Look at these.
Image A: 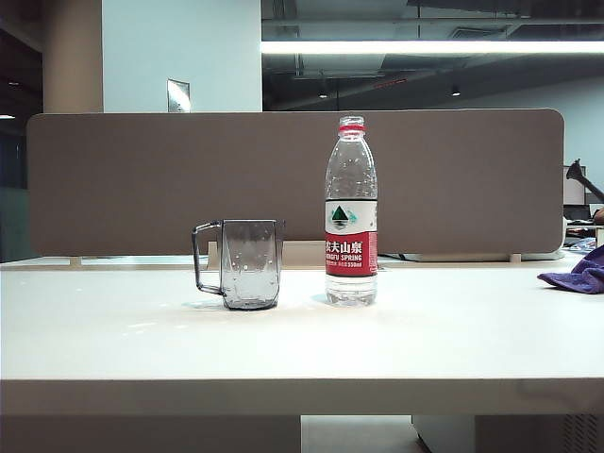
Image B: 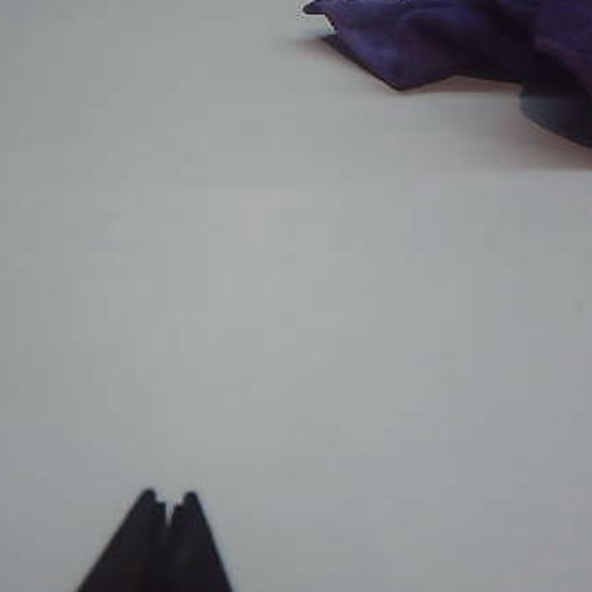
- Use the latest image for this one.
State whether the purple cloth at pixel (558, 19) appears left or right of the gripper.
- Right.
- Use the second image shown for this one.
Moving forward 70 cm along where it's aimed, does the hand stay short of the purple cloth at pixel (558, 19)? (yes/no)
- no
